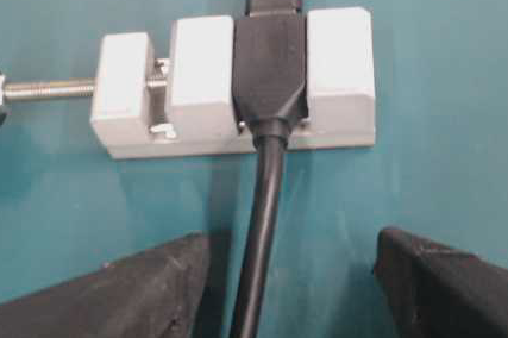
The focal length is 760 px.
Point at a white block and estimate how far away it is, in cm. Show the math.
Pixel: (340, 37)
Opposite edges: (341, 8), (341, 135)
Size in the image = 135 - 8 = 127 px
Real size ~ 2.5 cm
Depth = focal length * real size / size in the image = 760 * 2.5 / 127 = 15.0 cm
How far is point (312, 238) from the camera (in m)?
0.16
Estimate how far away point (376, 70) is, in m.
0.17
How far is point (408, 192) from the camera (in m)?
0.16
